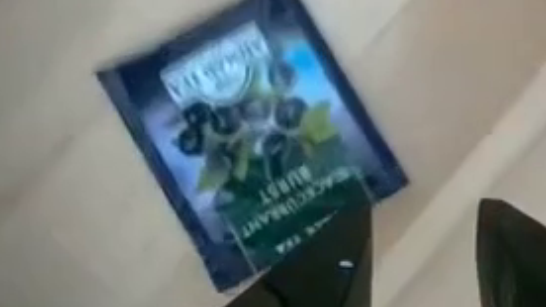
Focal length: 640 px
**Question:** Find which of point <513, 276> and the dark blue sachet located at <252, 127> lies farther from the camera. Answer in a sentence.
**Answer:** It's the dark blue sachet located at <252, 127>.

**Question:** What is the distance between the camera and point <525, 22>? Tell me briefly.
**Answer:** 19.8 cm from the camera.

**Question:** Distance from point <513, 276> to the dark blue sachet located at <252, 127>? Tell me briefly.
**Answer:** Looks like 12.2 cm.

**Question:** i need the depth for point <448, 125>
Tell me briefly.
**Answer:** 19.9 cm.

**Question:** What distance separates point <430, 206> from the camera? Answer in a sentence.
**Answer:** It's roughly 19.9 cm from the lens.

**Question:** How far is point <305, 103> from where the picture was taken? Tell me briefly.
**Answer:** Estimated at 19.9 cm.

